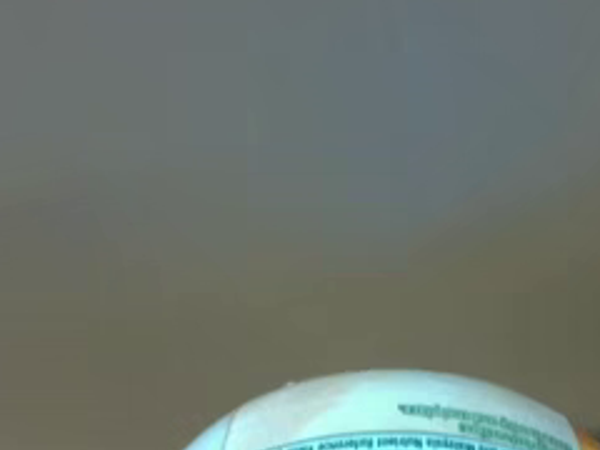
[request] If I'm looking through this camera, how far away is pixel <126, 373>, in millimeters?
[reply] ~294mm.
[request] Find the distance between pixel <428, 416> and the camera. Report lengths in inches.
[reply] ~3.2in.
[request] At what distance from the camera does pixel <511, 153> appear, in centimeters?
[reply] ~21.8cm.
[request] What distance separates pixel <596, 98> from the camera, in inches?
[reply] ~8.1in.
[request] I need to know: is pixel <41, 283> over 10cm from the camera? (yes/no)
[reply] Yes.
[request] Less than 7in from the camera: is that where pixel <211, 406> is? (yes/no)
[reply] No.
